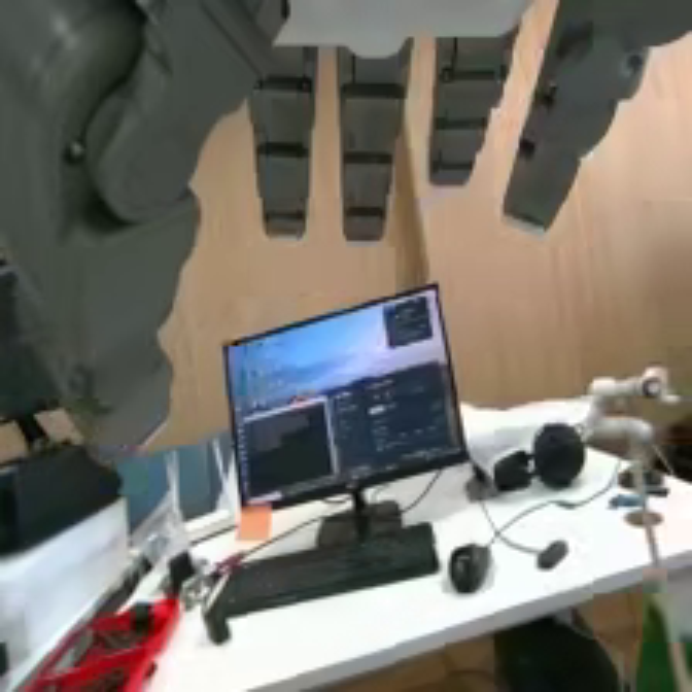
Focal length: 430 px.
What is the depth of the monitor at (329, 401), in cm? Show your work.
Actual span ≈ 53.0 cm
Opposite edges: (232, 421), (453, 377)
Span in pixels = √((453 - 232)² + (421 - 377)²) = 225 px
Depth = focal length × actual span / span in pixels = 430 × 53.0 / 225 = 101.3 cm
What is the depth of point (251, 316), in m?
2.728
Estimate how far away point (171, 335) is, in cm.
272.3
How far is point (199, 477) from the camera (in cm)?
225.5
